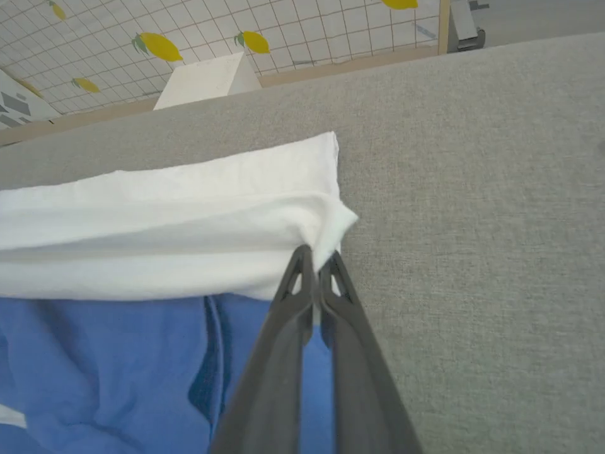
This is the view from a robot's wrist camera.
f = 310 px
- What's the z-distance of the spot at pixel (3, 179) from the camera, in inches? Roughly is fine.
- 14 inches
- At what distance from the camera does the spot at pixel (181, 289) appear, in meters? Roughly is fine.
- 0.16 meters
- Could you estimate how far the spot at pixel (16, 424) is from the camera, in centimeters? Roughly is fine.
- 17 centimeters
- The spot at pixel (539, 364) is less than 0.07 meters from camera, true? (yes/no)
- No
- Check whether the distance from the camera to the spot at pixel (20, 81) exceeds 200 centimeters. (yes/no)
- No
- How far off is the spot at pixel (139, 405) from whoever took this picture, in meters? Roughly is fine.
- 0.15 meters
